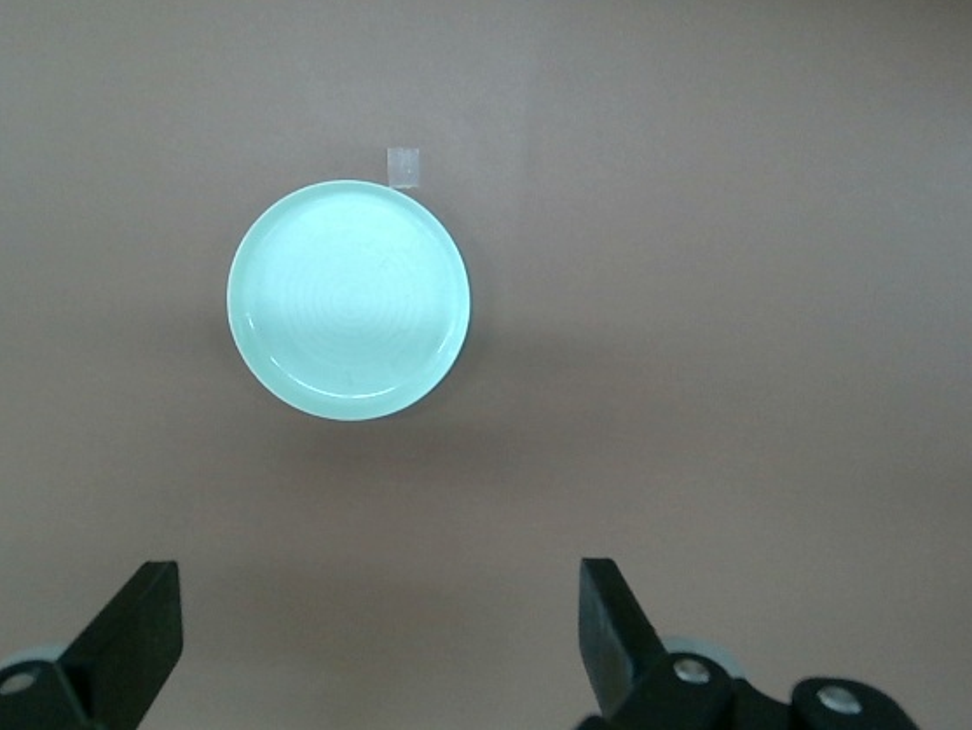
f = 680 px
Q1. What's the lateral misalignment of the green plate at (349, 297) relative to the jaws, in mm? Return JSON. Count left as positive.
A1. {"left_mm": 47}

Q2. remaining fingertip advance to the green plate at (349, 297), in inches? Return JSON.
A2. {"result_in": 14.7}

